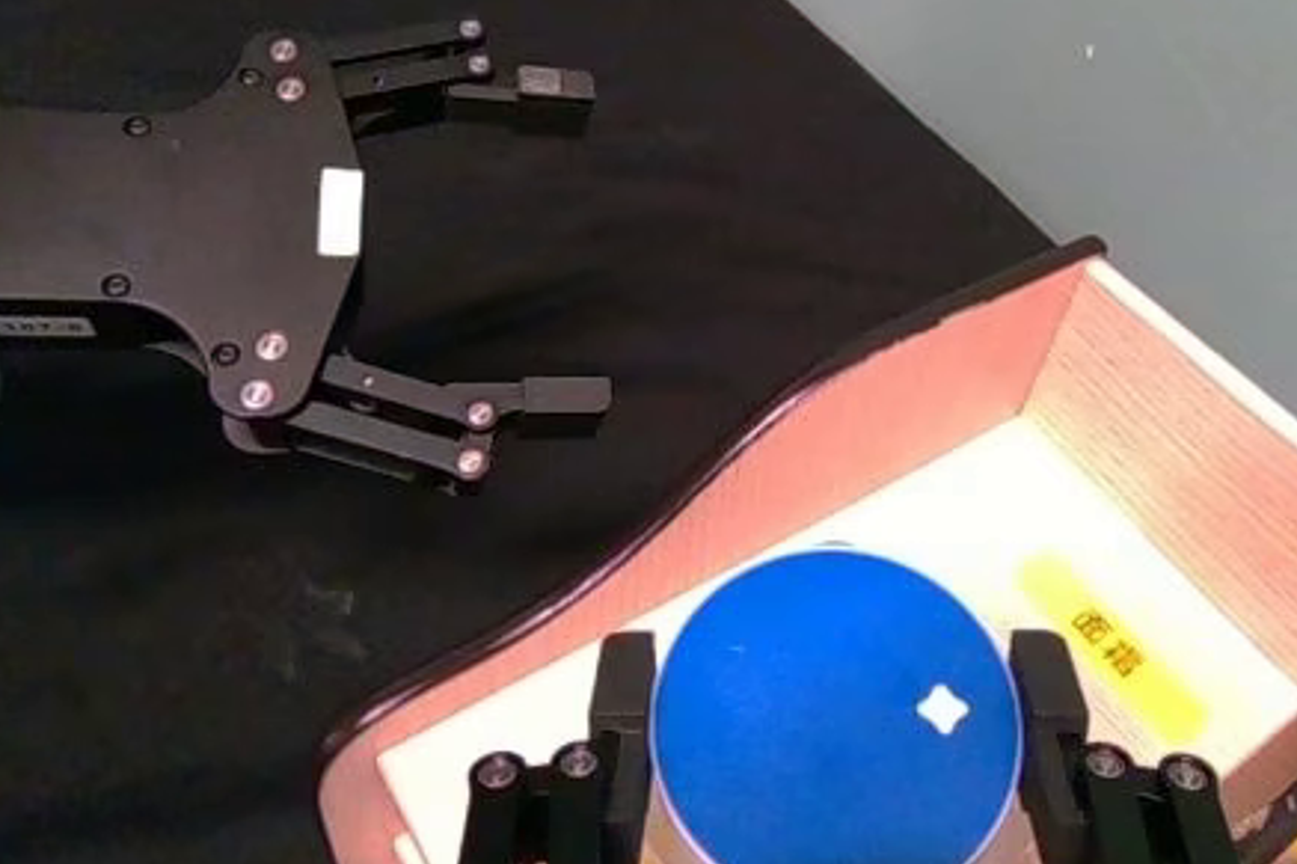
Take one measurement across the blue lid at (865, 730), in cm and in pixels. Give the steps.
Physical size ≈ 4.6 cm
Edge pixels: (654, 730), (1019, 730)
Size in the image = 1019 − 654 = 365 px
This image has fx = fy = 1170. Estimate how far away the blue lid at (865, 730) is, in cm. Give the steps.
Depth = focal length × physical size ÷ size in the image = 1170 × 4.6 ÷ 365 = 14.7 cm
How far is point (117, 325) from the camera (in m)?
0.230
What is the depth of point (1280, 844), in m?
0.179
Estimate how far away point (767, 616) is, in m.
0.156
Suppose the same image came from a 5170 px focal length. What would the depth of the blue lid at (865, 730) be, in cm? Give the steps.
Depth = focal length × physical size ÷ size in the image = 5170 × 4.6 ÷ 365 = 65.2 cm
